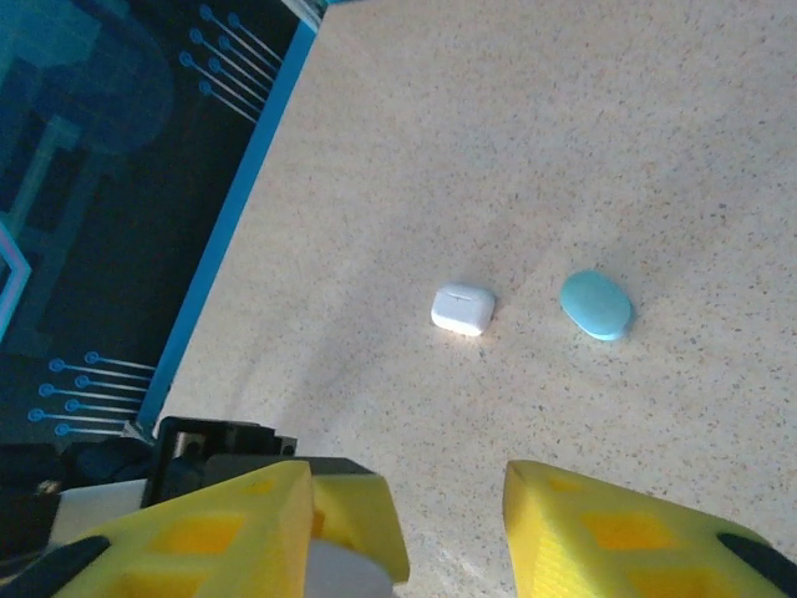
From the camera's view, the pale blue pebble-shaped case at (595, 304) is located, with respect to the hand, on the right.
Since the pale blue pebble-shaped case at (595, 304) won't move, the small white case at (463, 308) must go to the right in the image to meet it.
